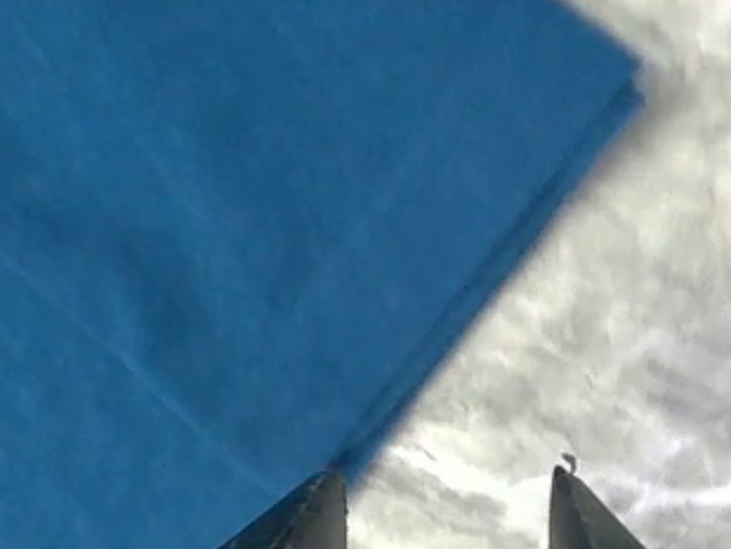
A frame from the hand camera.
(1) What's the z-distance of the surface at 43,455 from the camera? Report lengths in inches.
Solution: approximately 9.5 in
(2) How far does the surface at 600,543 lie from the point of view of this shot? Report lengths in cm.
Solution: approximately 10.5 cm
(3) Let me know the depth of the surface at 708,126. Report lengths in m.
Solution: approximately 0.168 m
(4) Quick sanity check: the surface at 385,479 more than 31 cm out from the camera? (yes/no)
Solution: no
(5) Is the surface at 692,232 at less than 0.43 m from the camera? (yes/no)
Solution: yes
